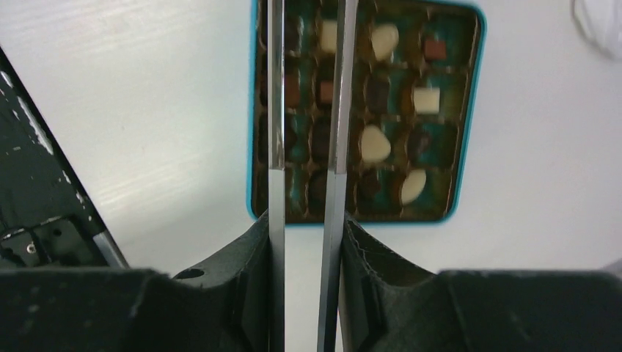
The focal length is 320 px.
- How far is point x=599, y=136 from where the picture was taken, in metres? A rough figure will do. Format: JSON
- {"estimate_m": 0.36}
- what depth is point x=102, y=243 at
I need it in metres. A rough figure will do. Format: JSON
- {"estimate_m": 0.29}
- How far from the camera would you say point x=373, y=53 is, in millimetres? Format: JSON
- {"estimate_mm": 256}
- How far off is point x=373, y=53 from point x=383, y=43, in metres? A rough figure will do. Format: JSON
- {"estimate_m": 0.01}
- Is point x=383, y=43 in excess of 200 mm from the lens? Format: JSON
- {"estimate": true}
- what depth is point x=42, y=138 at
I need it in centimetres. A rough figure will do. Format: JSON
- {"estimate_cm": 26}
